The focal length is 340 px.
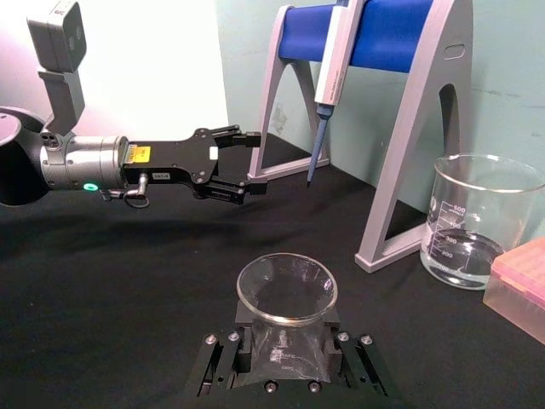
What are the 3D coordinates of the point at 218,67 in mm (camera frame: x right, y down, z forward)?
(-157, -414, 1010)

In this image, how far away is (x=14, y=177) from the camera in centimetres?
32.9

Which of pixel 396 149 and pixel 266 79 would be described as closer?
pixel 396 149

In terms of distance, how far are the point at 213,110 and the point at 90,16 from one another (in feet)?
1.298

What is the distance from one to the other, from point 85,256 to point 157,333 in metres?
0.181

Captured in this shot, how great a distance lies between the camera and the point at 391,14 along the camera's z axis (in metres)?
0.333

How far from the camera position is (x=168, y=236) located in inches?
17.90

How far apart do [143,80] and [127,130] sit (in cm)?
15.6

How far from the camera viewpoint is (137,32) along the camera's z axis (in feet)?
2.917

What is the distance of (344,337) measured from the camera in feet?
0.460

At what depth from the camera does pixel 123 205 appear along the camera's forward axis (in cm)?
53.9

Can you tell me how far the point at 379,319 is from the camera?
12.39 inches

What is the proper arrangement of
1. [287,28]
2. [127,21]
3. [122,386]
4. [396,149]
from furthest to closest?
[127,21] → [287,28] → [396,149] → [122,386]

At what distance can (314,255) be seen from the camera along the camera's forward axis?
0.405 m

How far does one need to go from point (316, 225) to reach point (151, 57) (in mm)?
752

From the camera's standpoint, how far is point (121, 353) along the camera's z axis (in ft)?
0.970

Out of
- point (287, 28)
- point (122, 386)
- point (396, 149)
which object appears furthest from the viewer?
point (287, 28)

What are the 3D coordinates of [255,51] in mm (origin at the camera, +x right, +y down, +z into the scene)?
(-34, -366, 799)

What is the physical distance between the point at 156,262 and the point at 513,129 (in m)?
0.425

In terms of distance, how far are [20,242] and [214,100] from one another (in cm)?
72.3

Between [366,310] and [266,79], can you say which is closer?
[366,310]

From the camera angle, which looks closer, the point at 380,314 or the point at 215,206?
the point at 380,314

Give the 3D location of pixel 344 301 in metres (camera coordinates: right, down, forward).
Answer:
(0.075, 0.097, 0.338)
